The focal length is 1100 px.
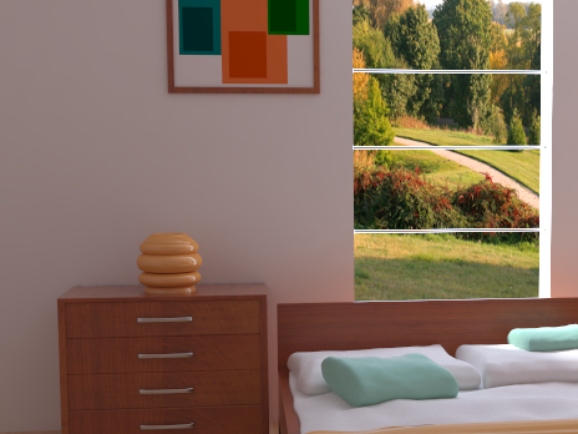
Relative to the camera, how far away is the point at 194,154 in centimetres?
481

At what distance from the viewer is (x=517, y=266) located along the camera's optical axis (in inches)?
275

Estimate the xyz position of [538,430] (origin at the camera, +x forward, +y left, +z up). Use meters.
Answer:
(3.27, -0.75, -0.65)

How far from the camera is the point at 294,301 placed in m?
4.86

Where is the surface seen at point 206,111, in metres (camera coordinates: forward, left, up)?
(4.81, 0.35, 0.45)

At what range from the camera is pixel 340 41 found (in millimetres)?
4815

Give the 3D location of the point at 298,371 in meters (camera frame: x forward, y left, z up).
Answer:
(4.27, -0.04, -0.60)

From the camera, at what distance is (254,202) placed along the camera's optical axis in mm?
4833

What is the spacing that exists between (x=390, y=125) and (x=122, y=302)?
296cm

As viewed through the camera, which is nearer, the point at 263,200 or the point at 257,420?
the point at 257,420

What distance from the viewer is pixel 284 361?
15.2 ft

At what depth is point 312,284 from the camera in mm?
4861

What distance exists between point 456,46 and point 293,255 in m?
2.62

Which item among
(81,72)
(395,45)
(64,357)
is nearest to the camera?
(64,357)

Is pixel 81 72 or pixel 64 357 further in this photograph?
pixel 81 72

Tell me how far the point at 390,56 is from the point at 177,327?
3.05 m

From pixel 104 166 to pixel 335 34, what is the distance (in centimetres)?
114

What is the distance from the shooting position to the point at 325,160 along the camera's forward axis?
4.84 meters

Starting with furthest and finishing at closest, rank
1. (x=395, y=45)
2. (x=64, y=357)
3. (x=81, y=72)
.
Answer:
(x=395, y=45) → (x=81, y=72) → (x=64, y=357)

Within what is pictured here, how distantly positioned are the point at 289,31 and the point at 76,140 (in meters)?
1.01

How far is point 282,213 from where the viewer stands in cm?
484

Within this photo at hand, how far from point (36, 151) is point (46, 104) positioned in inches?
8.0
